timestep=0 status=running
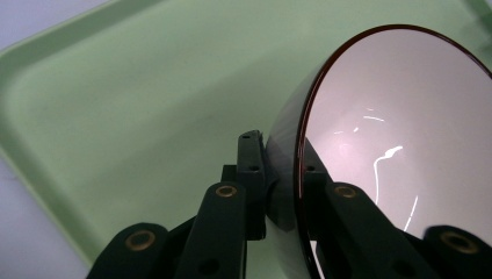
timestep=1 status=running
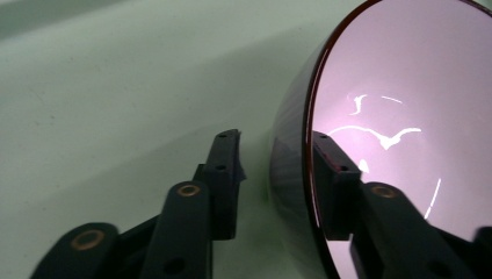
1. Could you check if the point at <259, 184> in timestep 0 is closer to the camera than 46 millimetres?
No.
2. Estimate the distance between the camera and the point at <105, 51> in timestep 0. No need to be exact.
174 millimetres.
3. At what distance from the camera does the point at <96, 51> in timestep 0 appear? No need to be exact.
172 millimetres.
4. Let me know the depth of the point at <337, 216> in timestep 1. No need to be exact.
78 millimetres.
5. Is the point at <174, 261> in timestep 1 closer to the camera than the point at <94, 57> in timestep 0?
Yes.
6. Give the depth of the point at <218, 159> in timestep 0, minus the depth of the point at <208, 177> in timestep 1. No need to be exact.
118 millimetres.
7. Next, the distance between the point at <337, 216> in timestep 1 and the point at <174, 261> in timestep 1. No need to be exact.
51 millimetres.
